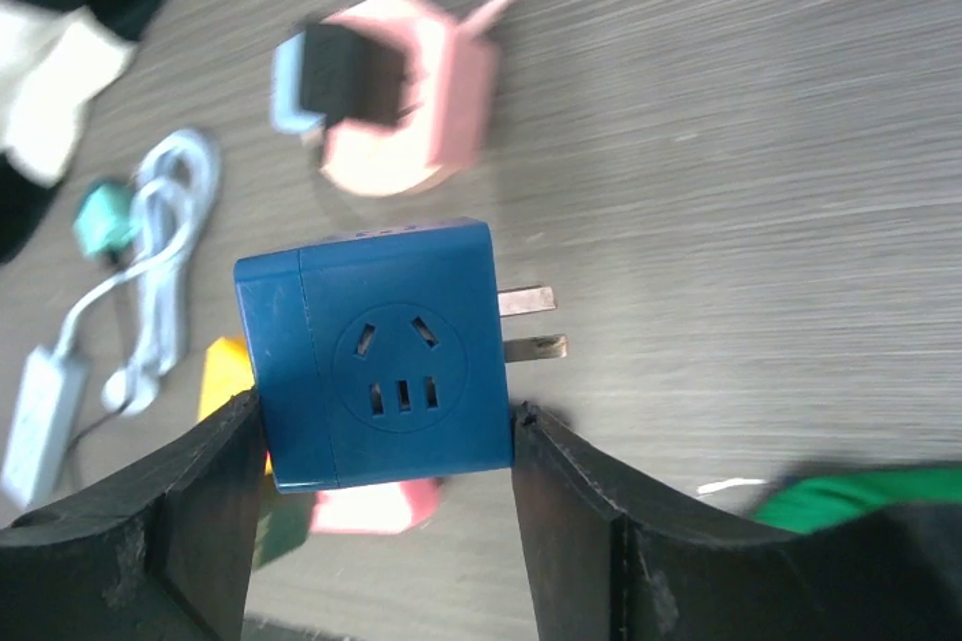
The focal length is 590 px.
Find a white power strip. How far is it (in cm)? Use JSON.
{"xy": [54, 382], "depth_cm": 51.3}
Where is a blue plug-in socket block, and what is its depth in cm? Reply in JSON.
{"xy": [369, 304], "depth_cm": 13.1}
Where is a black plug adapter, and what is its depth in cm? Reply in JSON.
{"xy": [352, 78], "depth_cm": 21.1}
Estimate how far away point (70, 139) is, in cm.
46.4
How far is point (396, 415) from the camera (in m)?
0.14
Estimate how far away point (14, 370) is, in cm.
58.6
